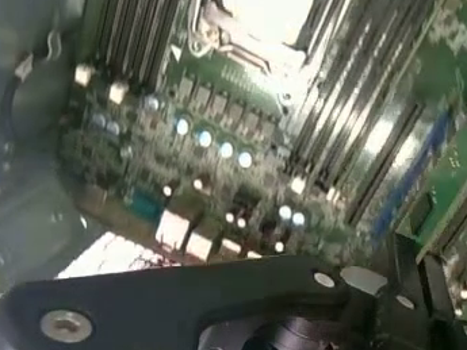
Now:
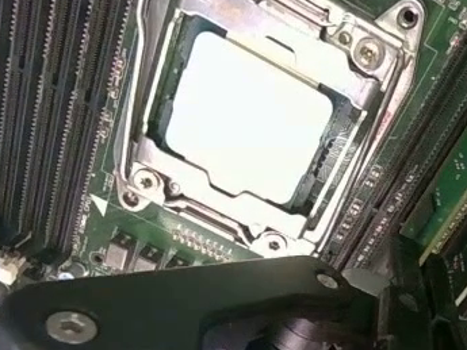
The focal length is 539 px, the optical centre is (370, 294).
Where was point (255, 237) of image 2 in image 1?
[273, 69]
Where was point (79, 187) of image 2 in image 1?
[165, 37]
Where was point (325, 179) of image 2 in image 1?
[315, 29]
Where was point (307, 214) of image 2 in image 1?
[306, 51]
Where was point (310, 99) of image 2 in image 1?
out of view
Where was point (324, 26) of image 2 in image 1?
out of view
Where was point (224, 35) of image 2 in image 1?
out of view
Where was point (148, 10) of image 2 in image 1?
out of view
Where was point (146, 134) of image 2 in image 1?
out of view
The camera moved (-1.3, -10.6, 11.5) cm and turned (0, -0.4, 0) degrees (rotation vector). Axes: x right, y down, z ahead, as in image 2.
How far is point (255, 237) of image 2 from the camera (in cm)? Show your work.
In image 1: (273, 69)
Lens distortion: small
Corrected for the turn = (273, 69) rotated by (0, 0.4, 0) degrees = (277, 69)
Disparity in y = 69 - 237 = -168 px
Pixels from centre = 69 - 294 = -225 px
Depth = (focal length * move down - pixels from centre * move ahead) / disparity = (539 * (-10.6) - (-225) * 11.5) / (-168) = (-5713.4 - (-2587.5)) / (-168) = -3125.9 / (-168) = 18.6 cm
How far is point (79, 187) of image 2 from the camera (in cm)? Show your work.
In image 1: (165, 37)
Lens distortion: small
Corrected for the turn = (165, 37) rotated by (0, 0.4, 0) degrees = (169, 38)
Disparity in y = 38 - 187 = -149 px
Pixels from centre = 38 - 294 = -256 px
Depth = (focal length * move down - pixels from centre * move ahead) / disparity = (539 * (-10.6) - (-256) * 11.5) / (-149) = (-5713.4 - (-2944)) / (-149) = -2769.4 / (-149) = 18.6 cm
